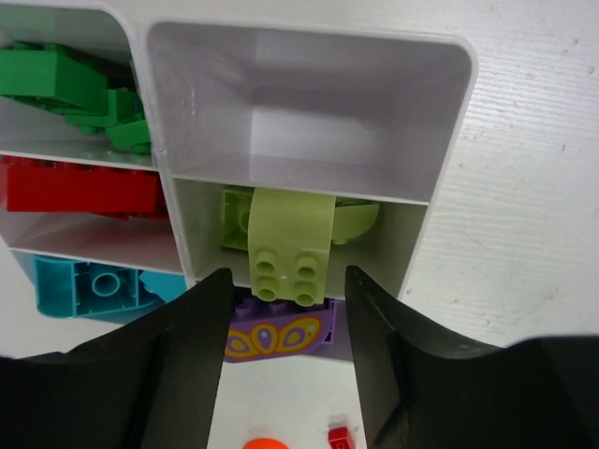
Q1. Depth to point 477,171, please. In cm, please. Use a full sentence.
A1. The z-distance from the camera to point 477,171 is 22.9 centimeters.

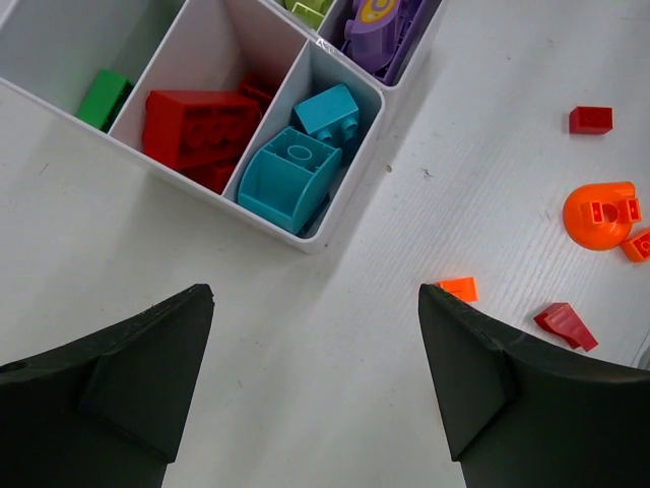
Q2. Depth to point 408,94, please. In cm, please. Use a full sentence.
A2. The z-distance from the camera to point 408,94 is 28.9 centimeters.

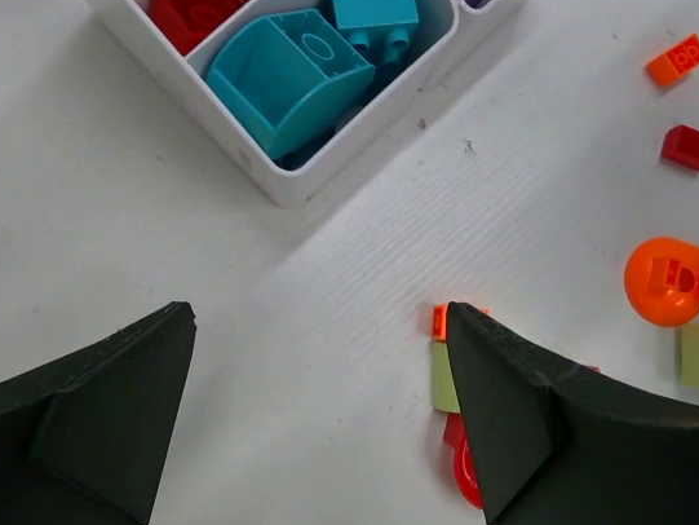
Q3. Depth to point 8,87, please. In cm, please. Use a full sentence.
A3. The z-distance from the camera to point 8,87 is 23.4 centimeters.

